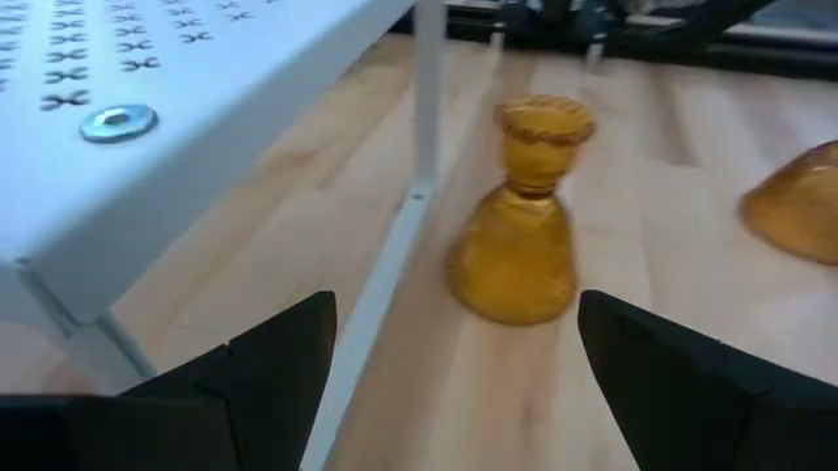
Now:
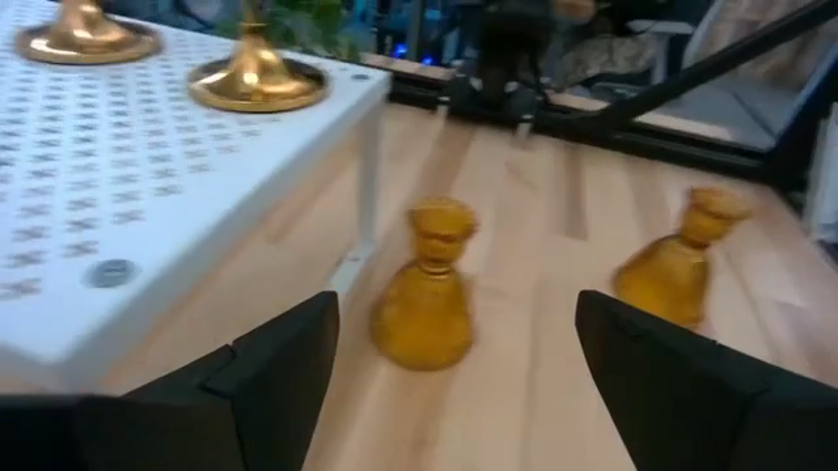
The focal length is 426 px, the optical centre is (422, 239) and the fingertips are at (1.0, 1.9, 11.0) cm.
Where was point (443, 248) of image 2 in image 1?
[545, 160]
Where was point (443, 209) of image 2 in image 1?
[544, 107]
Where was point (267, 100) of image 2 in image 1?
out of view
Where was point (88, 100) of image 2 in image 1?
out of view
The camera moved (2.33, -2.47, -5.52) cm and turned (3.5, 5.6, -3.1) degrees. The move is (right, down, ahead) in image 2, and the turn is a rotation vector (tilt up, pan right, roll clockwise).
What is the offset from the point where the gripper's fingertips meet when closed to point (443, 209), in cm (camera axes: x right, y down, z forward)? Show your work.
Match in image 1: (544, 107)
Lens distortion: small
Corrected for the turn = (544, 107) rotated by (-3.5, -5.6, 3.1) degrees = (504, 143)
Disparity in y = 143 - 209 = -66 px
Pixels from centre = 143 - 239 = -96 px
Depth = (focal length * move down - pixels from centre * move ahead) / disparity = (426 * (-2.47) - (-96) * (-5.52)) / (-66) = (-1052.22 - 529.92) / (-66) = -1582.14 / (-66) = 24.0 cm
Right of the camera = (x - centre x) * depth / focal length = (443 - 422) * 24.0 / 426 = 1.2 cm
Down from the camera = (y - centre y) * depth / focal length = (209 - 239) * 24.0 / 426 = -1.7 cm
From the fingertips = (right, down, depth) - fingertips = (1.2, -1.7, 24.0) - (1.0, 1.9, 11.0) = (0.2, -3.6, 13.0) cm
Between the fingers? no
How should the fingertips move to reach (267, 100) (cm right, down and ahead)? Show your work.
Match in image 1: out of view, so can't triangulate
Depth ≈ 19.9 cm
Right of the camera = (x - centre x) * depth / focal length = (267 - 422) * 19.9 / 426 = -7.2 cm
Down from the camera = (y - centre y) * depth / focal length = (100 - 239) * 19.9 / 426 = -6.5 cm
From the fingertips = (right, down, depth) - fingertips = (-7.2, -6.5, 19.9) - (1.0, 1.9, 11.0) = (-8.2, -8.4, 8.9) cm
Between the fingers? no
